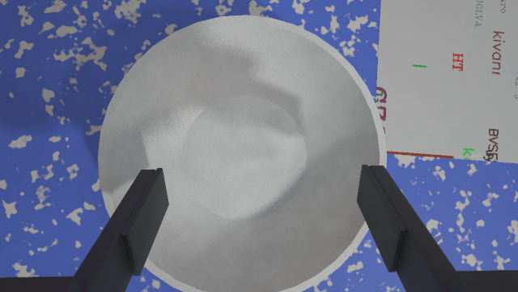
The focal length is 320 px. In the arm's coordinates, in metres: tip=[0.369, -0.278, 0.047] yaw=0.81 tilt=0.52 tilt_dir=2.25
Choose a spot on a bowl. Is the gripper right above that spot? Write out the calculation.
Bowl: pixel (245, 153)
Spot straight below the gripper: (256, 179)
Error right in the image ~ -0.005 m
Error up in the image ~ 0.013 m
Image right, in the arm's axes = (cos(yaw), sin(yaw)) = (cos(0.81), sin(0.81)) = (0.689, 0.724)
Image up, in the arm's axes = (-sin(yaw), cos(yaw)) = (-0.724, 0.689)
Move = error right * image right + error up * image up = -0.005 * (0.689, 0.724) + 0.013 * (-0.724, 0.689) = (-0.013, 0.005) m
Target = tip + move = (0.369, -0.278) + (-0.013, 0.005) = (0.356, -0.273) m
Distance to move = sqrt((-0.013)**2 + 0.005**2) = 0.014 m
Lined up (within 0.02 m)? 0.014 < 0.02, so yes
